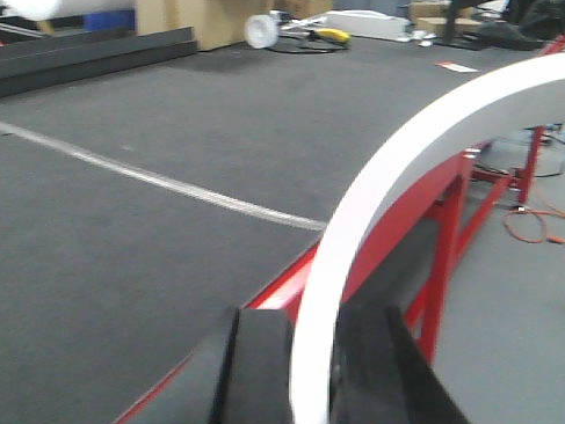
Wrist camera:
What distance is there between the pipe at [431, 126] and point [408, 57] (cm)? My estimate is 197.5 centimeters.
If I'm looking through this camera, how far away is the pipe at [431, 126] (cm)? It's roughly 12.1 centimeters from the lens.
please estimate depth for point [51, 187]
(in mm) I'd say 865 millimeters.
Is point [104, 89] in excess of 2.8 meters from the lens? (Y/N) N
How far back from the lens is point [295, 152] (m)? Point [295, 152] sits about 1.032 meters away.
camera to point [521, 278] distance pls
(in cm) It's about 279.7 centimeters away.
